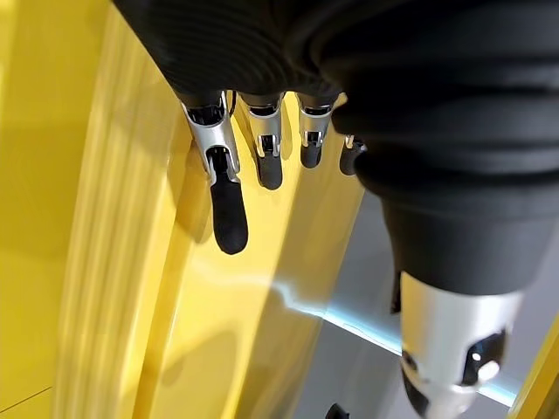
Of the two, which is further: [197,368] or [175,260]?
[197,368]

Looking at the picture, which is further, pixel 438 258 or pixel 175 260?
pixel 175 260

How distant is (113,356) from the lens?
0.14 metres

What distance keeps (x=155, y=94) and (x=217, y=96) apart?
0.03 m

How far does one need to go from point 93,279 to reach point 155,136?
0.08m

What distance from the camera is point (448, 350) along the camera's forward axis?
6.2 cm

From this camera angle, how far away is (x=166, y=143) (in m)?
0.11

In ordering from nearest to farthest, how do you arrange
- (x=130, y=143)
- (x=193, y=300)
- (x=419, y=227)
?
(x=419, y=227) → (x=130, y=143) → (x=193, y=300)

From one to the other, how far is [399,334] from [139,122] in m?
0.68

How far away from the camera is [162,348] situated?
5.85 inches

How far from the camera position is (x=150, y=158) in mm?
111

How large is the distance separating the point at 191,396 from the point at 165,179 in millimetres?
167

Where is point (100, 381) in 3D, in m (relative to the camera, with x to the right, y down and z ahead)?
(-0.095, 0.080, 0.141)

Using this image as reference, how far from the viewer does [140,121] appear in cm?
10.8

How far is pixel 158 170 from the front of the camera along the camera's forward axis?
0.11 m

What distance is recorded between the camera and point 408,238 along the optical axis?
0.189ft

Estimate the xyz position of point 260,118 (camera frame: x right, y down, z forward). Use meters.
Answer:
(-0.013, -0.056, 0.144)

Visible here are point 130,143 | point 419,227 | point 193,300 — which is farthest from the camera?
point 193,300

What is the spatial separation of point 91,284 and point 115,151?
6.5cm

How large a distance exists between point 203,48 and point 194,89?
2.1 cm

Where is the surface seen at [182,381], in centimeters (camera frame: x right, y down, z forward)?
(-6.6, 10.0, 17.6)

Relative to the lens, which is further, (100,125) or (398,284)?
(100,125)

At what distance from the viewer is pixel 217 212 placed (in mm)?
120
